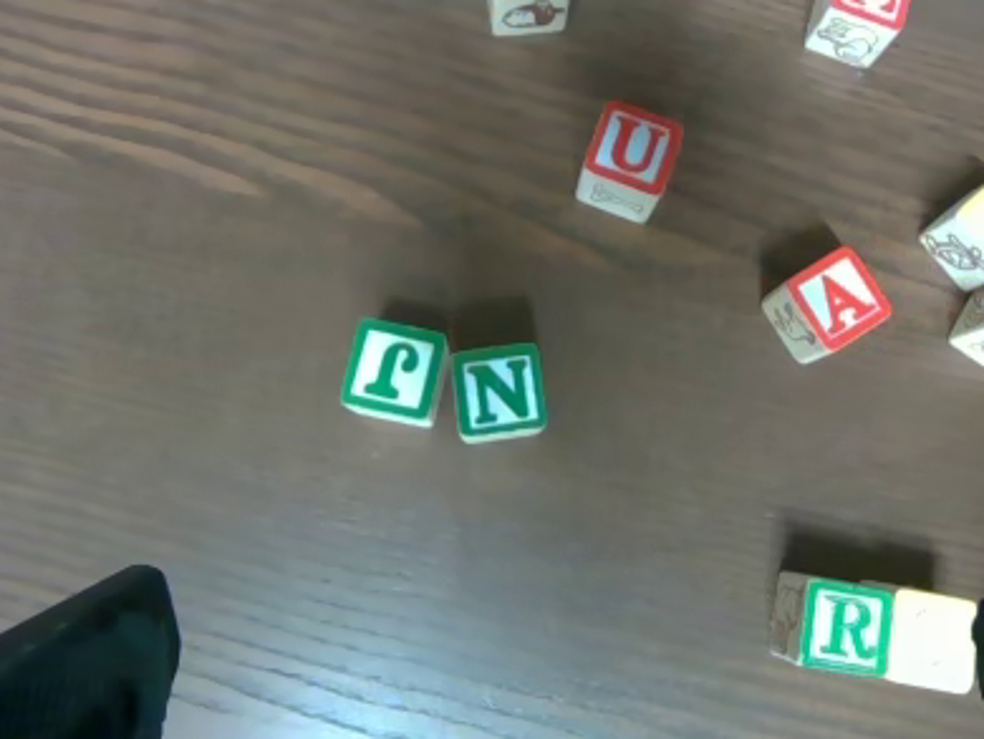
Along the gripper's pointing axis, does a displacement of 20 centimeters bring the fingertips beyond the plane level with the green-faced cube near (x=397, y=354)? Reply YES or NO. YES
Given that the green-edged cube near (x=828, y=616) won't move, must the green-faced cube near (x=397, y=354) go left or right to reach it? right
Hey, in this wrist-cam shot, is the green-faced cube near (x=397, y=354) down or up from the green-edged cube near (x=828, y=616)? up
